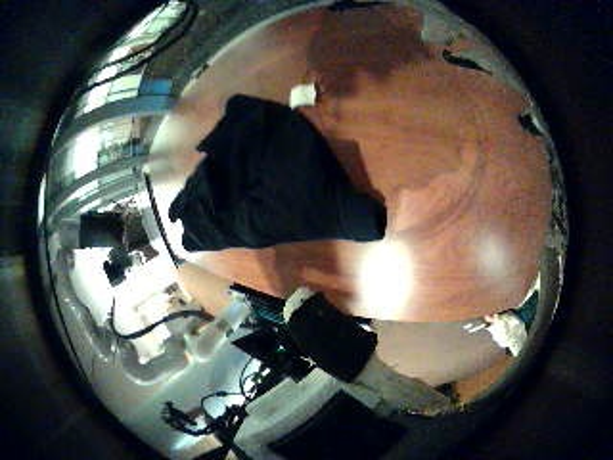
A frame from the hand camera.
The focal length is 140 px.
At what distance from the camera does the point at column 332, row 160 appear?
0.174 meters
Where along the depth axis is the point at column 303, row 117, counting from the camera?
0.170 meters
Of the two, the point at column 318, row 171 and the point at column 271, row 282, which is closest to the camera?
the point at column 318, row 171
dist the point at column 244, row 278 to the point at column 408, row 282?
0.402 meters
